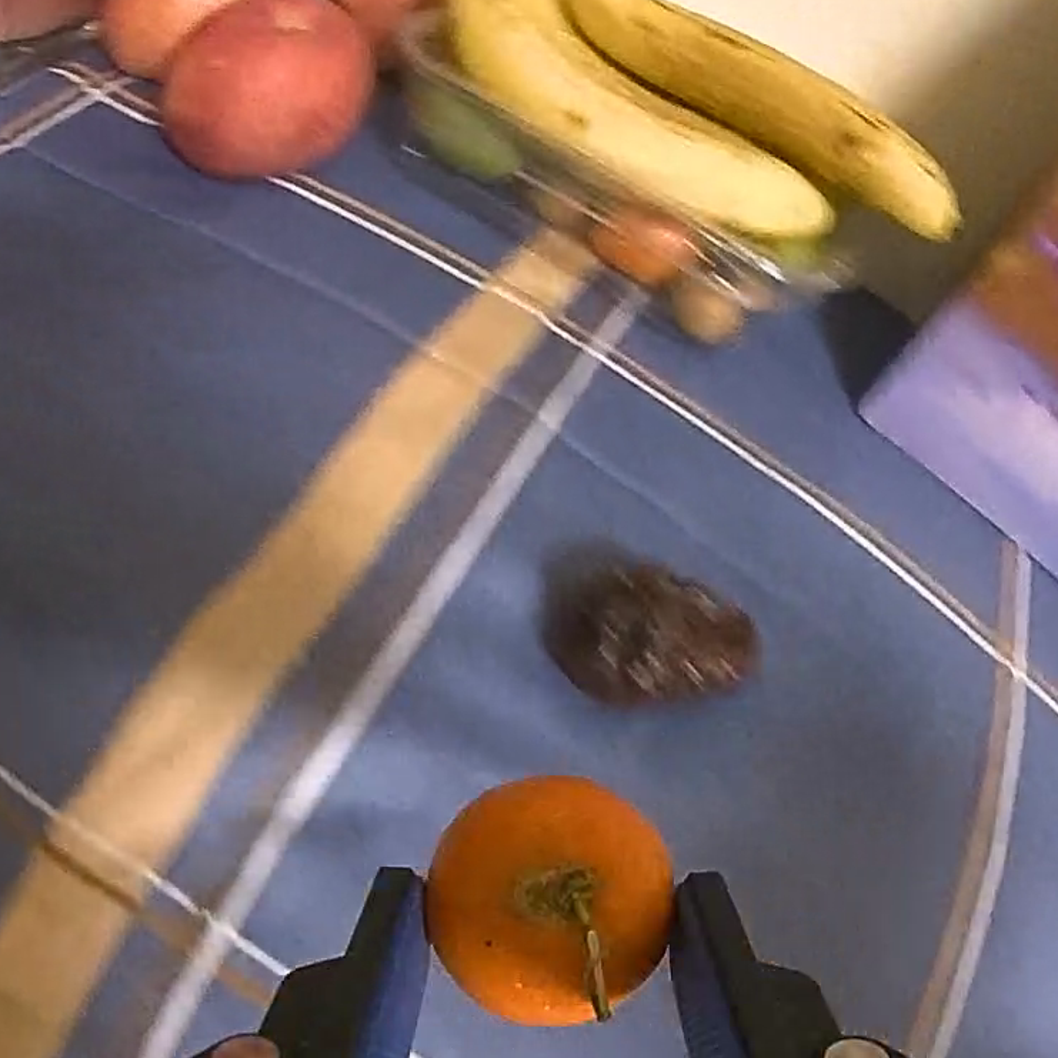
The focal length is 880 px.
1. What depth does the camera see the dark wrinkled fruit at?
(A) 0.15 meters
(B) 0.22 meters
(C) 0.33 meters
(D) 0.10 meters
B
2. What depth does the camera see the small orange near (551, 883) at?
(A) 0.11 meters
(B) 0.16 meters
(C) 0.07 meters
A
3. What depth does the camera see the red apple near (266, 90) at?
(A) 0.14 meters
(B) 0.24 meters
B
